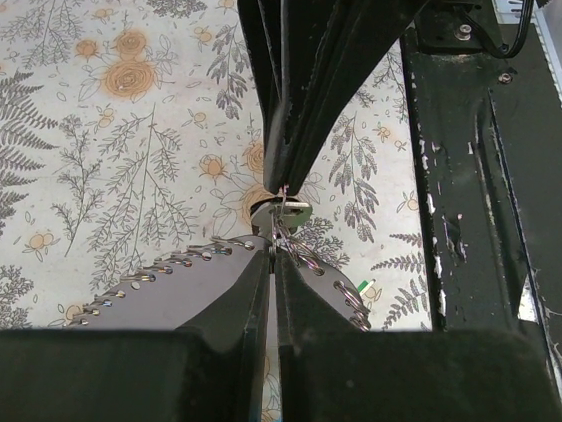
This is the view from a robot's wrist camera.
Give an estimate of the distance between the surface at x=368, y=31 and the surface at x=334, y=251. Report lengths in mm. 178 mm
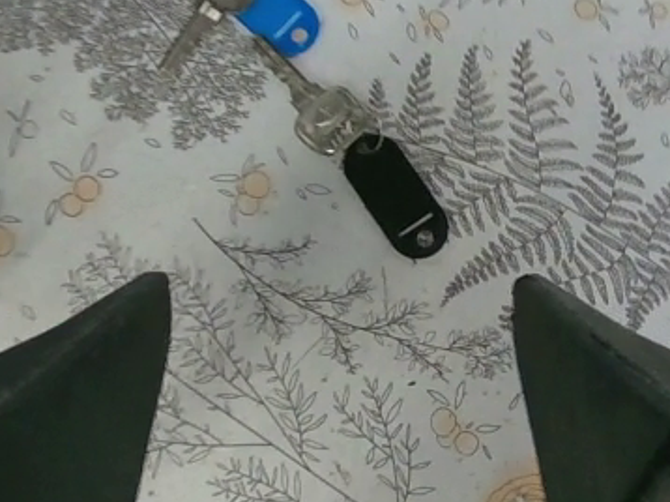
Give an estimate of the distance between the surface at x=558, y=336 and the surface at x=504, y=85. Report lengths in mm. 169 mm
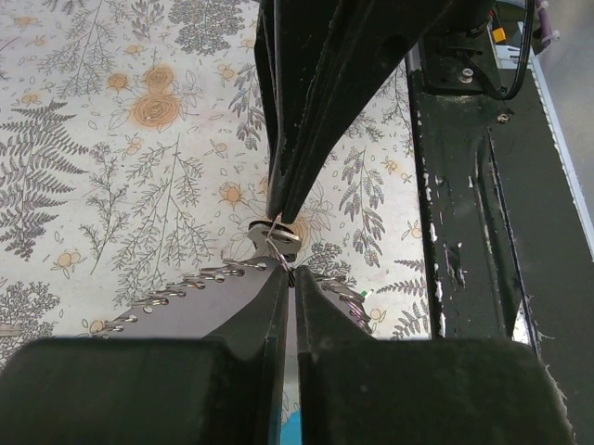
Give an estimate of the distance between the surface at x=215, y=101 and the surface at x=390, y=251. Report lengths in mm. 208 mm
